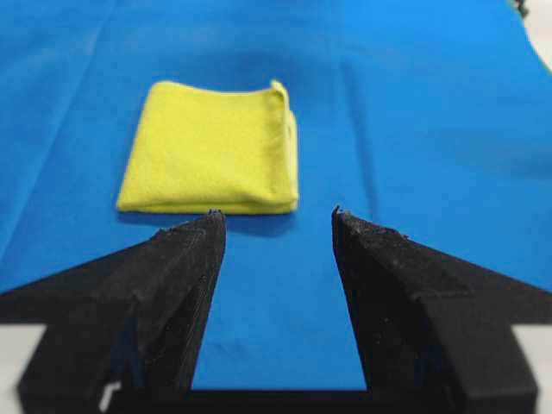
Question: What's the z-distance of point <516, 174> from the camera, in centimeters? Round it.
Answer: Its depth is about 50cm.

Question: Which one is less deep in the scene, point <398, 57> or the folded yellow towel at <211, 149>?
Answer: The folded yellow towel at <211, 149> is nearer the lens.

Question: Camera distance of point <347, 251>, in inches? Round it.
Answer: I'd say 5in.

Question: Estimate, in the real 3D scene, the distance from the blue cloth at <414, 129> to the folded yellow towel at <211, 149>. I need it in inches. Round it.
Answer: 8in or so.

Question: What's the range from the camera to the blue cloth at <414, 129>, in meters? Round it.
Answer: 0.53m from the camera.

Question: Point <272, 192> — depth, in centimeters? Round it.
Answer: Maybe 43cm.

